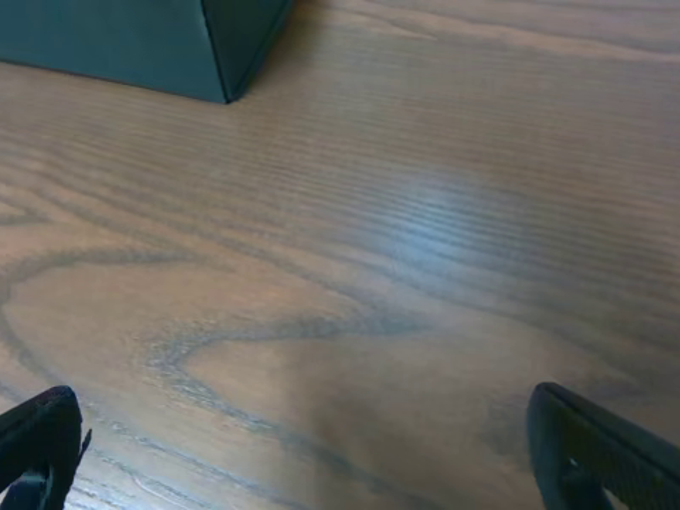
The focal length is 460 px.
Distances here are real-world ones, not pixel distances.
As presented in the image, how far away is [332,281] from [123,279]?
0.320 feet

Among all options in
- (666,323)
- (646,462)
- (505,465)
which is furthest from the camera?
(666,323)

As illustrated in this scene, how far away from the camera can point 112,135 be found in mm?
251

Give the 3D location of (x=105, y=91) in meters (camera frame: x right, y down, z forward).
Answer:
(-0.144, -0.101, 0.269)

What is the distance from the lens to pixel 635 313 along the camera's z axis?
19.7 cm

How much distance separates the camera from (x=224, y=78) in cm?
24.2

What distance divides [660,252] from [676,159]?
0.184ft

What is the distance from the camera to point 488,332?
194 mm

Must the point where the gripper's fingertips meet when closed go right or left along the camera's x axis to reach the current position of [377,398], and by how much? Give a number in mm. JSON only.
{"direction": "right", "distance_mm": 24}

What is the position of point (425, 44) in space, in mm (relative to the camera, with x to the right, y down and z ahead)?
(51, -126, 280)

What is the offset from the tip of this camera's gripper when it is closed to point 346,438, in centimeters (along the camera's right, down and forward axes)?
(1.1, 3.5, 7.9)

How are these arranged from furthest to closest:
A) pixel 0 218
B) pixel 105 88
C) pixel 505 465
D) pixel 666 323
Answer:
pixel 105 88
pixel 0 218
pixel 666 323
pixel 505 465

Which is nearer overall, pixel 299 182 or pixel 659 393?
pixel 659 393

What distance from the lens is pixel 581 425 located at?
8.2 centimetres

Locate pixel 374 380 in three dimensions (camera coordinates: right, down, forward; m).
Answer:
(0.013, 0.050, 0.185)

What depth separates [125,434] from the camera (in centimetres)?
17.5

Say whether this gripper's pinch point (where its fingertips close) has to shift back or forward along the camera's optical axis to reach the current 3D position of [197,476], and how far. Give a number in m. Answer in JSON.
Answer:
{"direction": "forward", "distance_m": 0.073}

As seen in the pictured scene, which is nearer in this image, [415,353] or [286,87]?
[415,353]

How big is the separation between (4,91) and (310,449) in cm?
28.9

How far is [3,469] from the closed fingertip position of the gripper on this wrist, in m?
0.051

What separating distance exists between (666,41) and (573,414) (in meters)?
0.280

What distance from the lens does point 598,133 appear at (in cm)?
24.3

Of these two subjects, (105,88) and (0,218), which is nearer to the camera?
(0,218)

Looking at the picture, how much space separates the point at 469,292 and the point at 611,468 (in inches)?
5.07

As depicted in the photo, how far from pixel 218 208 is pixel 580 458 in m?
0.185

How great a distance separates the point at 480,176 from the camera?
9.12 inches

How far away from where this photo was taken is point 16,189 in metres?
0.235
